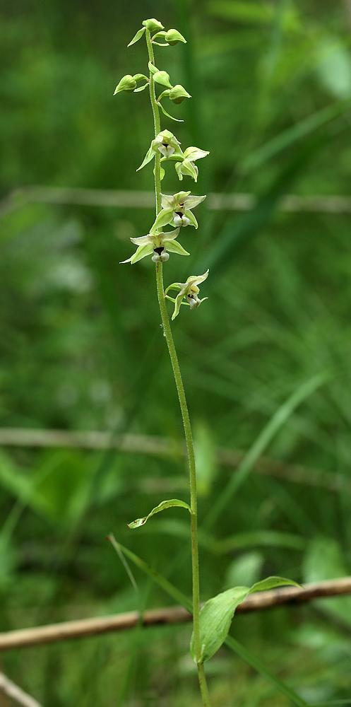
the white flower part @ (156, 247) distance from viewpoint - 22 cm.
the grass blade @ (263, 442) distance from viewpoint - 31 cm.
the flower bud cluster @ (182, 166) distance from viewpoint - 21 cm.
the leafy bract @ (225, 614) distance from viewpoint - 22 cm.
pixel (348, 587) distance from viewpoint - 26 cm.
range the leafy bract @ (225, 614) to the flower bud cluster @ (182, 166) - 12 cm.
